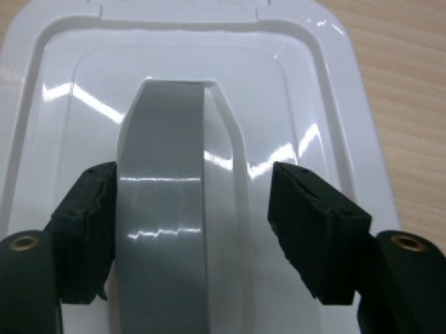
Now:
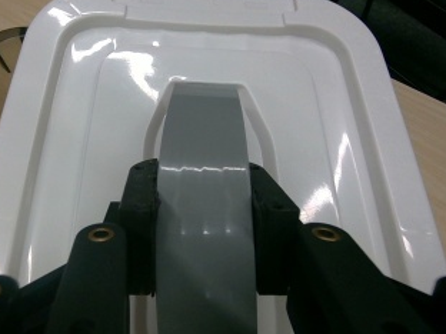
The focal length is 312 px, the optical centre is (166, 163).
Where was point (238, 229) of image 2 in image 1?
moved
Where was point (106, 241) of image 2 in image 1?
on the gripper
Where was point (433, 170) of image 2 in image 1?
out of view
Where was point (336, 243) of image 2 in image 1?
on the gripper
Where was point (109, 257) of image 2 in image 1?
on the gripper
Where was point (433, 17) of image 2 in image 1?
out of view
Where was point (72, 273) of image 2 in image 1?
on the gripper
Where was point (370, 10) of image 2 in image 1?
out of view
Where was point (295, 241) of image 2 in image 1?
on the gripper
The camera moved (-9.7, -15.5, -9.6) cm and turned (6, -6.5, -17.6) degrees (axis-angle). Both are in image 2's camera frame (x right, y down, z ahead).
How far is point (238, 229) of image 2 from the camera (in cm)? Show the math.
Match in image 1: it moved, so can't triangulate
Depth ≈ 7.7 cm
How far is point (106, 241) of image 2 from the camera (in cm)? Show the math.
Match in image 1: it moves with the camera, so can't triangulate
Depth ≈ 6.7 cm
